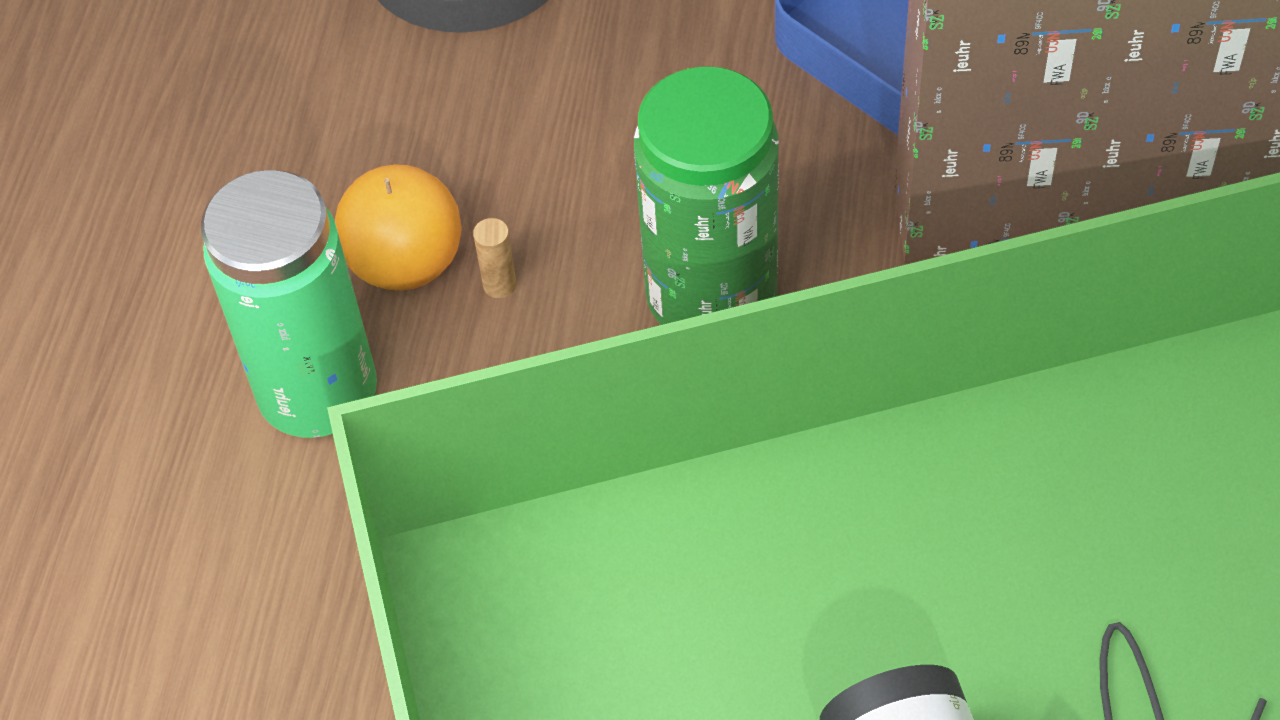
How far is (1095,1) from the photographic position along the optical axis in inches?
39.61

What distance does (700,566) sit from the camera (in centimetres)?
107.7

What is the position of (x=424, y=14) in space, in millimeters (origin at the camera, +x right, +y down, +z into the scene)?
(-124, -199, 1266)

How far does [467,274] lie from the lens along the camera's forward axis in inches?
46.59

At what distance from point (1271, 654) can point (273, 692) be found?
473mm

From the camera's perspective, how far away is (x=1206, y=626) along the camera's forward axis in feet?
3.432

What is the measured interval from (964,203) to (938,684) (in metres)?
0.276

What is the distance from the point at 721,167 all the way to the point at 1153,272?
225 millimetres

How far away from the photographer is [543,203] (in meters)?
1.207

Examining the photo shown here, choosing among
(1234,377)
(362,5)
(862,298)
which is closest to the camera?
(862,298)

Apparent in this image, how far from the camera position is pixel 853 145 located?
3.999 feet

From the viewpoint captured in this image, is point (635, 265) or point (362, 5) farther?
point (362, 5)

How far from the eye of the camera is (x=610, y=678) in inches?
41.18

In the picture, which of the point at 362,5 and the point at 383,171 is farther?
the point at 362,5

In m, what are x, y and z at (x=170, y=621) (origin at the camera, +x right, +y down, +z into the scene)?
(-0.230, 0.128, 1.077)

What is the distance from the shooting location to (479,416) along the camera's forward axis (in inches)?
40.44

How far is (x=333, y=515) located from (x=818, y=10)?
41.4 centimetres
